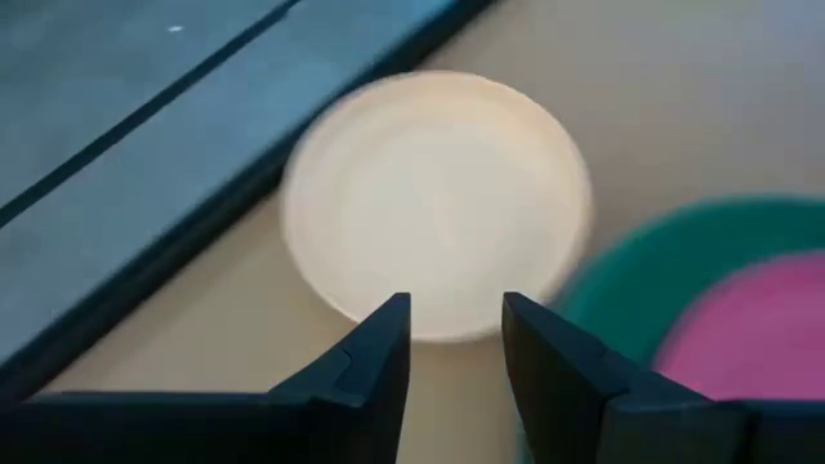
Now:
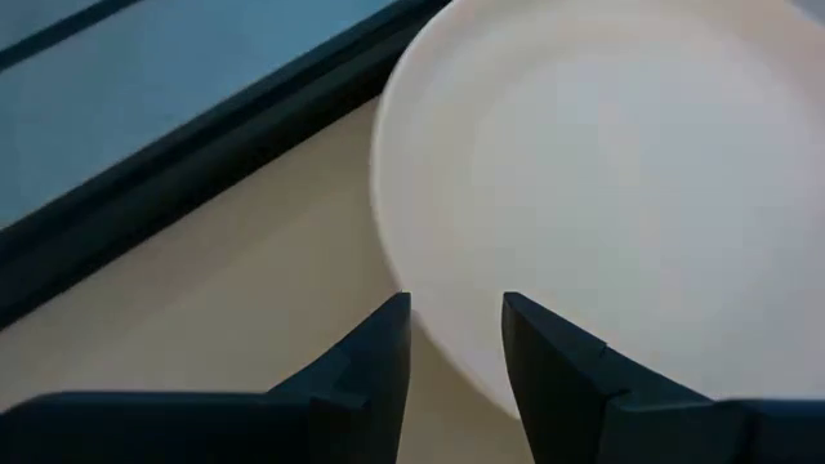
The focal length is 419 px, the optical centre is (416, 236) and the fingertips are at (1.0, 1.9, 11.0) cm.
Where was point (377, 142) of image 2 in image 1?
[287, 208]
